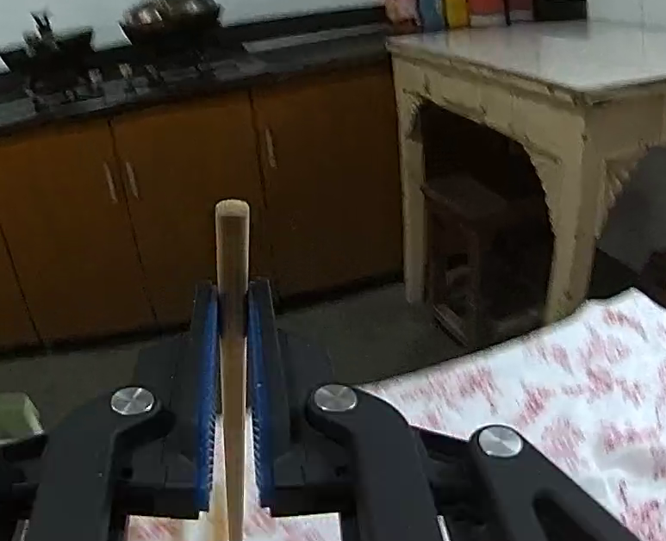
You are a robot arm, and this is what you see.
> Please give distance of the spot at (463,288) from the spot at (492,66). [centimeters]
Approx. 79.1 centimeters.
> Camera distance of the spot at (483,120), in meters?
Approx. 0.988 meters.
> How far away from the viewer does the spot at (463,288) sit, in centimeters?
Approx. 155.2 centimeters.
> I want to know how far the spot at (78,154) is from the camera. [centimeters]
Approx. 124.7 centimeters.
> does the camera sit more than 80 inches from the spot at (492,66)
No.
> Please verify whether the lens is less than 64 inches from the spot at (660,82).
Yes.
